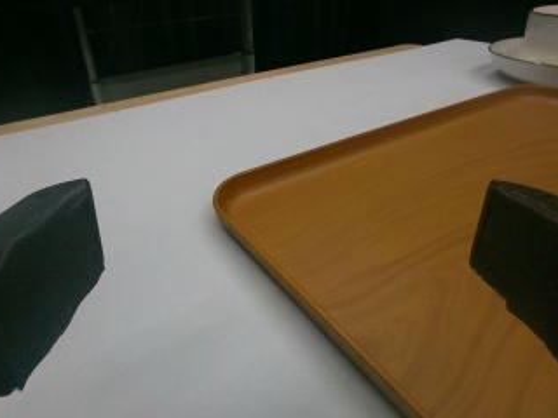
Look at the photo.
Q1. The point at (56, 96) is how far from the camera?
A1. 1.488 m.

Q2. The point at (319, 195) — depth?
A2. It's 0.245 m away.

Q3. How much farther than the point at (204, 392) is the point at (417, 176) from the camera?
A3. Roughly 0.128 m farther from the camera.

Q4. distance camera the point at (360, 324)
A4. It's about 0.159 m away.

Q5. Depth estimate for the point at (196, 154), please.
A5. 0.304 m, roughly.

